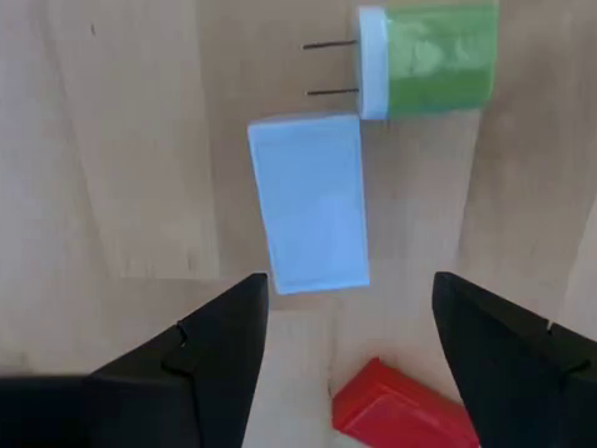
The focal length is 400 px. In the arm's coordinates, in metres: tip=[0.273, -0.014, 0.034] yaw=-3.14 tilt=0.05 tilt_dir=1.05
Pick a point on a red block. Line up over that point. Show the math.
Red block: at (392, 415)
Going straight down, the gripper lands at: (351, 238)
Offset right in the image: about 0.022 m
Offset up in the image: about -0.088 m
Image right, in the arm's axes = (cos(yaw), sin(yaw)) = (cos(-3.14), sin(-3.14)) = (-1.000, -0.002)
Image up, in the arm's axes = (-sin(yaw), cos(yaw)) = (0.002, -1.000)
Move = offset right * image right + offset up * image up = 0.022 * (-1.000, -0.002) + (-0.088) * (0.002, -1.000) = (-0.022, 0.088) m
New position = tip + move = (0.273, -0.014) + (-0.022, 0.088) = (0.251, 0.074) m
Distance to move = sqrt((-0.022)^2 + 0.088^2) = 0.091 m
Already lined up (within 0.02 m)? 0.091 >= 0.02, so no
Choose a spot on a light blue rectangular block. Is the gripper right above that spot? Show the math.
Light blue rectangular block: at (304, 147)
Going straight down, the gripper lands at: (351, 238)
Offset right in the image: about -0.016 m
Offset up in the image: about 0.032 m
Image right, in the arm's axes = (cos(yaw), sin(yaw)) = (cos(-3.14), sin(-3.14)) = (-1.000, -0.002)
Image up, in the arm's axes = (-sin(yaw), cos(yaw)) = (0.002, -1.000)
Move = offset right * image right + offset up * image up = -0.016 * (-1.000, -0.002) + 0.032 * (0.002, -1.000) = (0.016, -0.032) m
New position = tip + move = (0.273, -0.014) + (0.016, -0.032) = (0.289, -0.046) m
Distance to move = sqrt(0.016^2 + (-0.032)^2) = 0.036 m
Lined up (within 0.02 m)? 0.036 >= 0.02, so no
